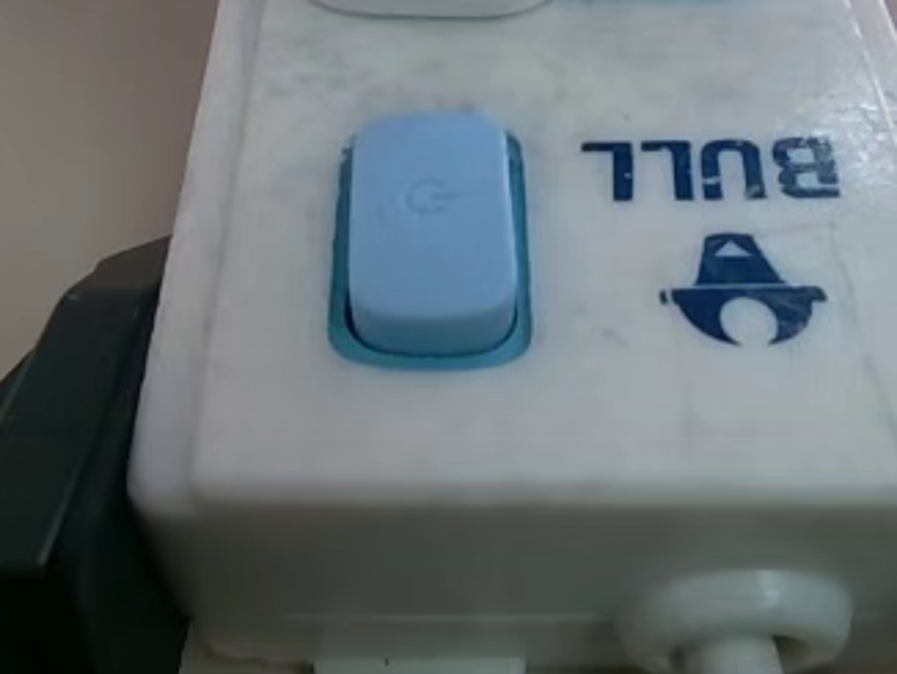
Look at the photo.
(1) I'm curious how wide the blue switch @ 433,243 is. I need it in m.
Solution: I'd say 0.011 m.
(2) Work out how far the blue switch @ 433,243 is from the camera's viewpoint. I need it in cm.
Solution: The camera is 7.3 cm from the blue switch @ 433,243.
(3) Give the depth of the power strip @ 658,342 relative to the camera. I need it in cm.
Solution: 7.1 cm, roughly.
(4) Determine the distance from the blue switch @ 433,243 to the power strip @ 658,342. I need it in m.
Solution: Close to 0.016 m.
